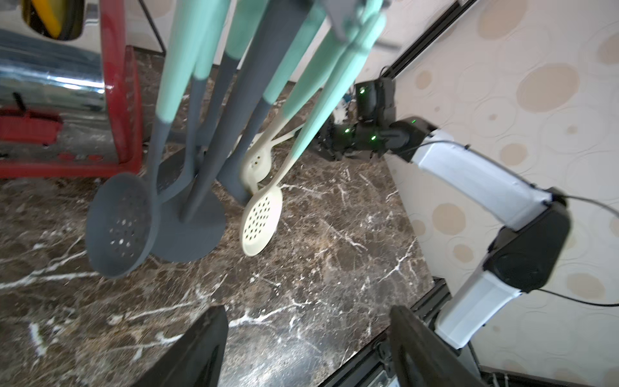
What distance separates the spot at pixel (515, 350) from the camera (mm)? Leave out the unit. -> 640
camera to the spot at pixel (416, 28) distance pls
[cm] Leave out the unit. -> 69
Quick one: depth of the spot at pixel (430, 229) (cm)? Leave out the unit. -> 80
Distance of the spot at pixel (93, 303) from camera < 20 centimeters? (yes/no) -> No
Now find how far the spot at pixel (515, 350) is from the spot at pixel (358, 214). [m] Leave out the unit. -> 0.60
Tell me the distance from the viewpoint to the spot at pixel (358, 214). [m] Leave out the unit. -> 0.65
